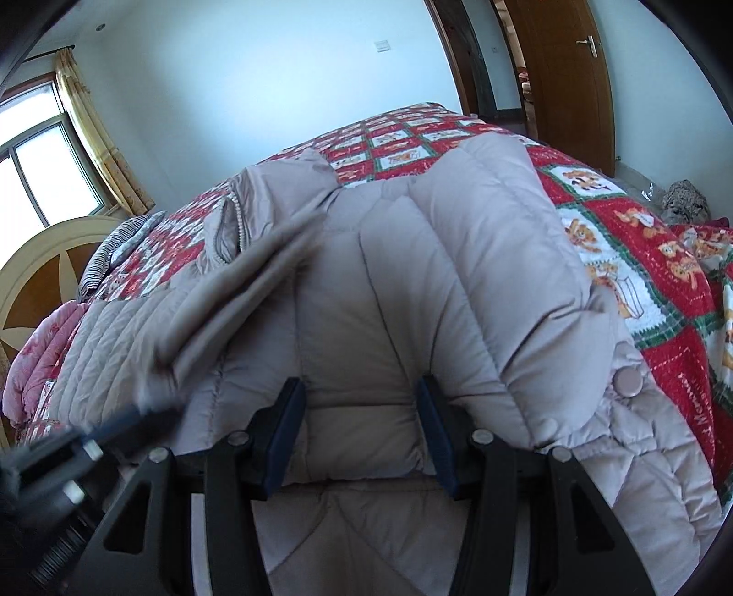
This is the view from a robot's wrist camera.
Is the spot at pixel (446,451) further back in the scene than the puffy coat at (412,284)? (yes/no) no
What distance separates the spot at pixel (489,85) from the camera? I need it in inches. Roughly 83 inches.
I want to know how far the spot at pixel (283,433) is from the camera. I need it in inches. Depth: 3 inches.
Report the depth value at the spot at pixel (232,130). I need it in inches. 58 inches.
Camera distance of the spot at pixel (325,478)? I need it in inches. Close to 4 inches.
